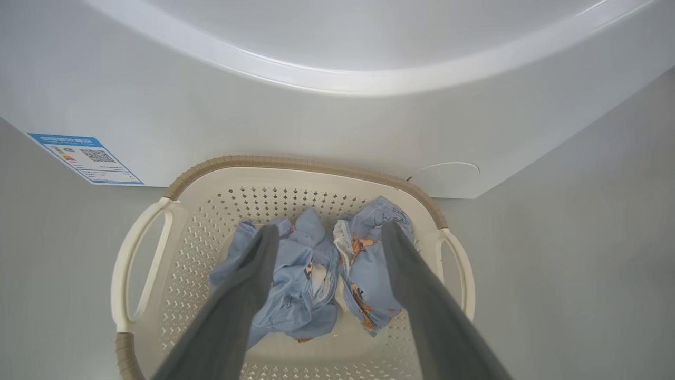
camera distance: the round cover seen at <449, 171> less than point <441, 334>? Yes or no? no
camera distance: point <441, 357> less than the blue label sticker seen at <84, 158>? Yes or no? yes
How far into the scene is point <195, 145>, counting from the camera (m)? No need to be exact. 0.26 metres
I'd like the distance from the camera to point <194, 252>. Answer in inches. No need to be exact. 11 inches
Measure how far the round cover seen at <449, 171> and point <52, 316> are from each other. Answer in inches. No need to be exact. 20 inches
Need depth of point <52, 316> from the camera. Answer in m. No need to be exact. 0.27 metres
